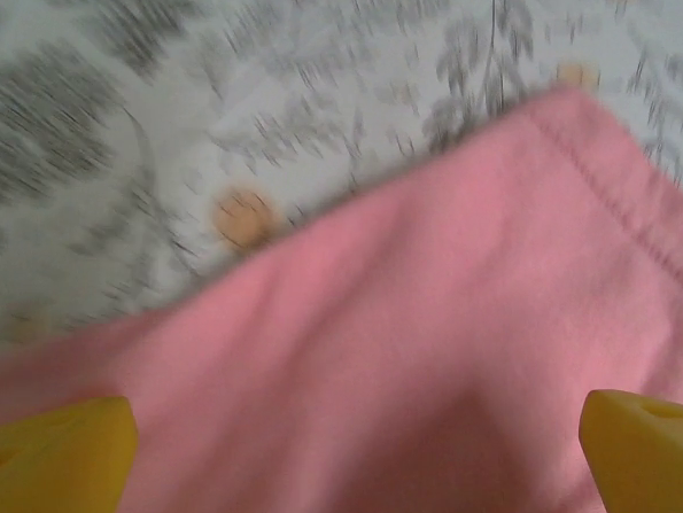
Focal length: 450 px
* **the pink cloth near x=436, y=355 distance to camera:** 12.8 centimeters.
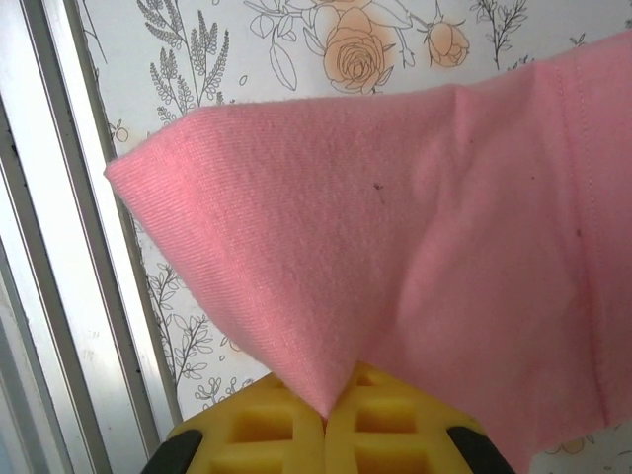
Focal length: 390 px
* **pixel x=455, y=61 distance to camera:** 16.3 centimeters.
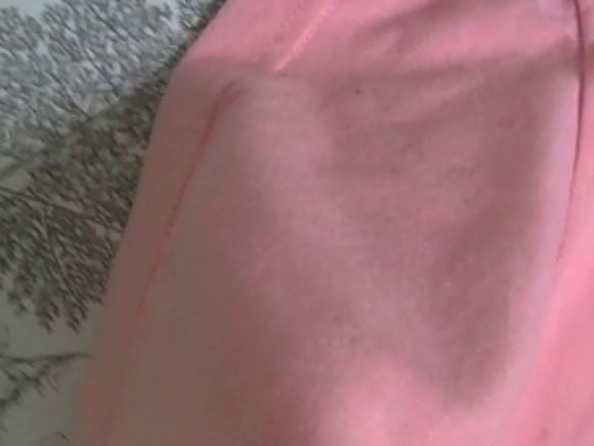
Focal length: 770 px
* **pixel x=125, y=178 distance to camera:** 20.7 centimeters.
